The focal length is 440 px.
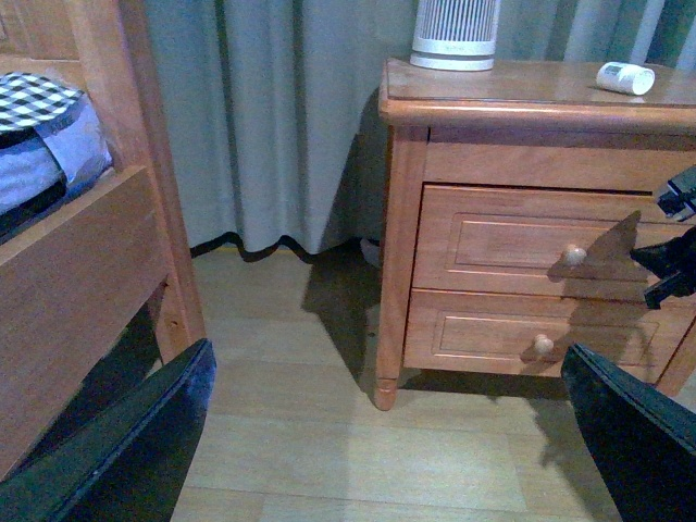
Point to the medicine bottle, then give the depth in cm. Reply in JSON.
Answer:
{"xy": [625, 78], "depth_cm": 46.1}

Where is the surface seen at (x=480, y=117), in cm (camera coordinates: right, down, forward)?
(13.1, -14.7, 42.7)

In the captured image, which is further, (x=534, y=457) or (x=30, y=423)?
(x=534, y=457)

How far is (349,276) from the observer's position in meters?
1.028

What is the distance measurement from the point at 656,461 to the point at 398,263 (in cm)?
45.9

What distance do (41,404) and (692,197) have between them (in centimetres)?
58.1

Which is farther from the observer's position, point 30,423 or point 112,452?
point 30,423

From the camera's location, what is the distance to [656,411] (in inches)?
2.89

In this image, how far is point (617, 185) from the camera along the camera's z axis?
0.467 meters

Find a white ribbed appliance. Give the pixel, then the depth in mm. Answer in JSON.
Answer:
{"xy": [456, 32], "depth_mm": 608}

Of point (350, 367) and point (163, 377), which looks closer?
point (163, 377)

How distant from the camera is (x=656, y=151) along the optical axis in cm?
44.4

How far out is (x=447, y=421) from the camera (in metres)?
0.674

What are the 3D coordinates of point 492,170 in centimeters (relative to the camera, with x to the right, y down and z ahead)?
(15.5, -10.4, 46.6)

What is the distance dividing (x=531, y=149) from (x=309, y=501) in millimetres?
510

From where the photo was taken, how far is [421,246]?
1.719 feet

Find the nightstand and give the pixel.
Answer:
(511, 98)

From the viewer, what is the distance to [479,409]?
2.275 ft

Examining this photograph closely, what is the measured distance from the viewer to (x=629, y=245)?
1.658 feet

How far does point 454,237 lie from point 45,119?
1.386 feet
